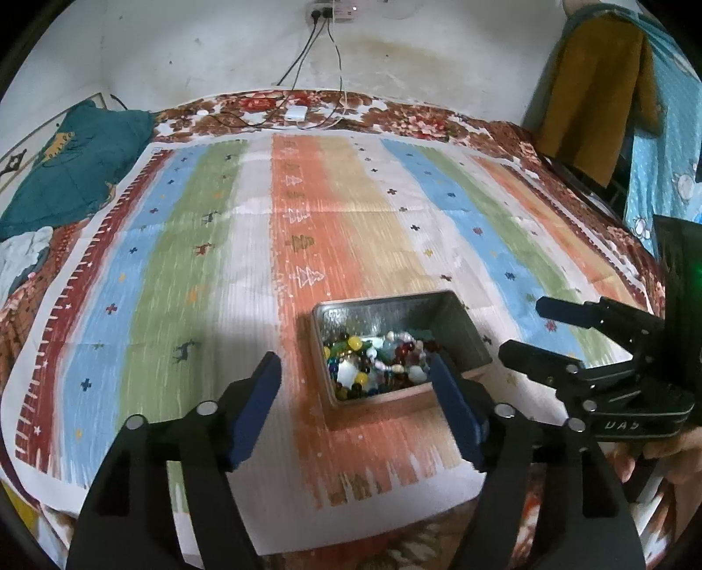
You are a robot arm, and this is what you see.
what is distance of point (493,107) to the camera Approx. 39.6 inches.
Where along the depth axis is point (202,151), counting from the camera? Approx. 22.0 inches.
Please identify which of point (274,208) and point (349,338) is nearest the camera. Point (349,338).
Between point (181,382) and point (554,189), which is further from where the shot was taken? Point (554,189).
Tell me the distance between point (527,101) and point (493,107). Approx. 9.9 inches.
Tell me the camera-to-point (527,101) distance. Approx. 38.1 inches.
